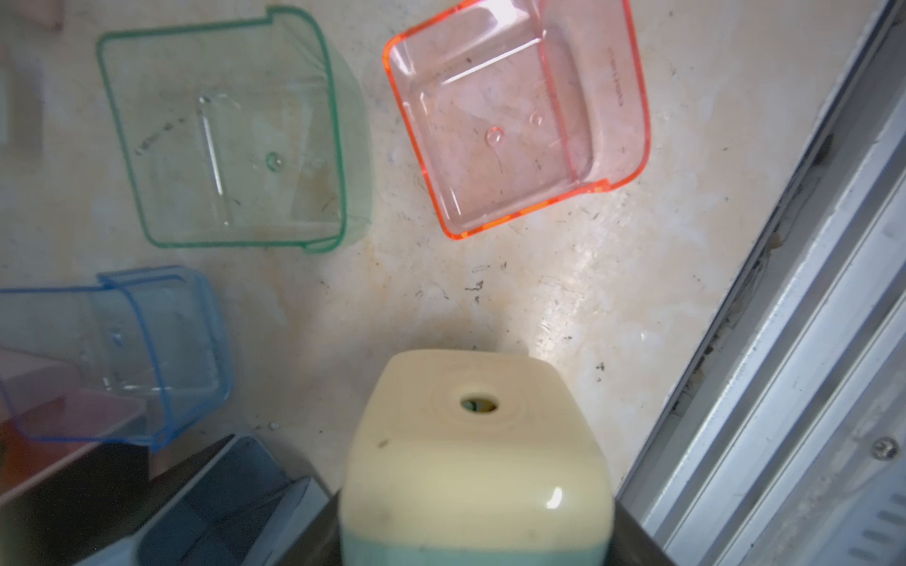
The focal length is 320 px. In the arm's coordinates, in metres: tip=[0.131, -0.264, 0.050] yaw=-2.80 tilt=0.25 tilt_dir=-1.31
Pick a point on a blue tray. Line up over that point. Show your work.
Blue tray: at (123, 353)
Going straight down, the gripper lands at: (462, 409)
Error right in the image ~ -0.130 m
Error up in the image ~ 0.025 m
Image right, in the arm's axes = (cos(yaw), sin(yaw)) = (cos(-2.80), sin(-2.80)) = (-0.942, -0.335)
Image up, in the arm's axes = (-sin(yaw), cos(yaw)) = (0.335, -0.942)
Move = error right * image right + error up * image up = -0.130 * (-0.942, -0.335) + 0.025 * (0.335, -0.942) = (0.131, 0.020) m
New position = tip + move = (0.131, -0.264) + (0.131, 0.020) = (0.262, -0.244) m
Length of the move = sqrt(0.131**2 + 0.020**2) = 0.133 m
Lined up to begin with (within 0.02 m)? 0.133 >= 0.02, so no
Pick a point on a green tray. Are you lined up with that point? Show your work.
Green tray: at (230, 132)
Going straight down, the gripper lands at: (462, 409)
Error right in the image ~ -0.078 m
Error up in the image ~ 0.098 m
Image right, in the arm's axes = (cos(yaw), sin(yaw)) = (cos(-2.80), sin(-2.80)) = (-0.942, -0.335)
Image up, in the arm's axes = (-sin(yaw), cos(yaw)) = (0.335, -0.942)
Move = error right * image right + error up * image up = -0.078 * (-0.942, -0.335) + 0.098 * (0.335, -0.942) = (0.106, -0.066) m
New position = tip + move = (0.131, -0.264) + (0.106, -0.066) = (0.237, -0.330) m
Length of the move = sqrt(0.106**2 + (-0.066)**2) = 0.125 m
Lined up (within 0.02 m)? 0.125 >= 0.02, so no
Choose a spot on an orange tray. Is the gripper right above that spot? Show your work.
Orange tray: at (515, 117)
Going straight down, the gripper lands at: (462, 409)
Error right in the image ~ 0.018 m
Error up in the image ~ 0.103 m
Image right, in the arm's axes = (cos(yaw), sin(yaw)) = (cos(-2.80), sin(-2.80)) = (-0.942, -0.335)
Image up, in the arm's axes = (-sin(yaw), cos(yaw)) = (0.335, -0.942)
Move = error right * image right + error up * image up = 0.018 * (-0.942, -0.335) + 0.103 * (0.335, -0.942) = (0.018, -0.103) m
New position = tip + move = (0.131, -0.264) + (0.018, -0.103) = (0.149, -0.367) m
Length of the move = sqrt(0.018**2 + (-0.103)**2) = 0.105 m
Lined up (within 0.02 m)? 0.105 >= 0.02, so no
